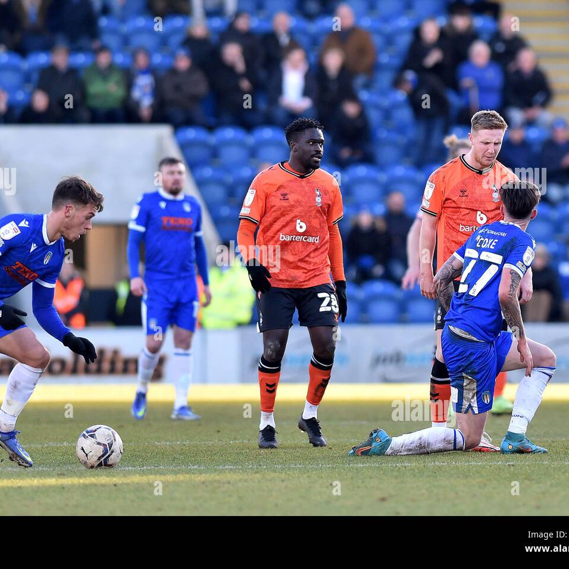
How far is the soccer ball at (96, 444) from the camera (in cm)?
734.4
